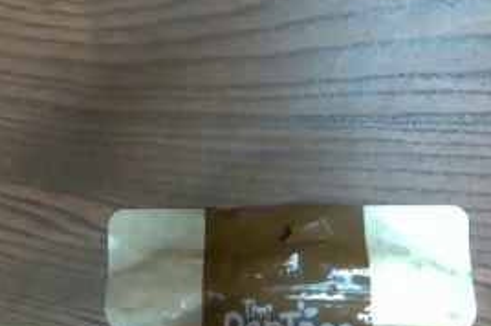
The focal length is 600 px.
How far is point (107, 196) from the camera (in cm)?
27.2
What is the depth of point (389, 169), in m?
0.257
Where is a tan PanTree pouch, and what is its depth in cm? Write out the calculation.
Pixel: (325, 281)
Edge pixels: (107, 315), (473, 315)
Span in the image = 473 - 107 = 366 px
Physical span: about 15.5 cm
Depth = focal length * physical span / span in the image = 600 * 15.5 / 366 = 25.4 cm
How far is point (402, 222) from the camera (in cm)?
25.5
